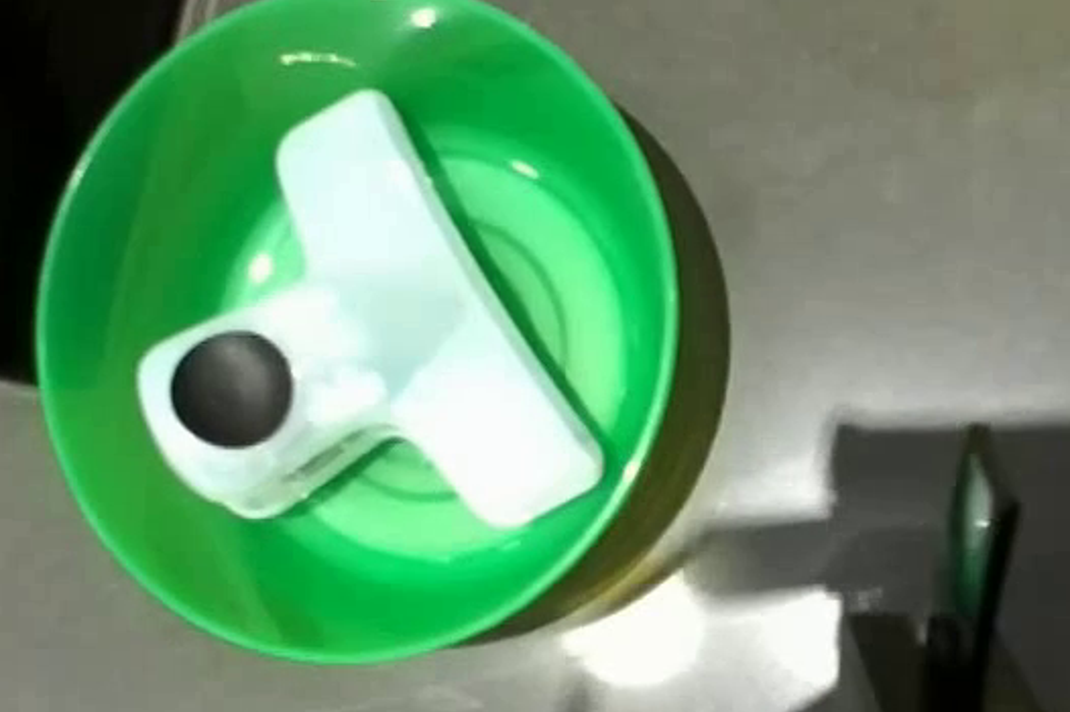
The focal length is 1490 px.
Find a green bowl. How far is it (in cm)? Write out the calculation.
Pixel: (381, 599)
Edge pixels: (39, 382), (716, 253)
Apparent size = sqrt((716 - 39)^2 + (382 - 253)^2) = 689 px
Real size: about 13.2 cm
Depth = focal length * real size / apparent size = 1490 * 13.2 / 689 = 28.5 cm
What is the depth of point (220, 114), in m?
0.284
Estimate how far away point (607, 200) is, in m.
0.283
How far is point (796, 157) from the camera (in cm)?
29.4
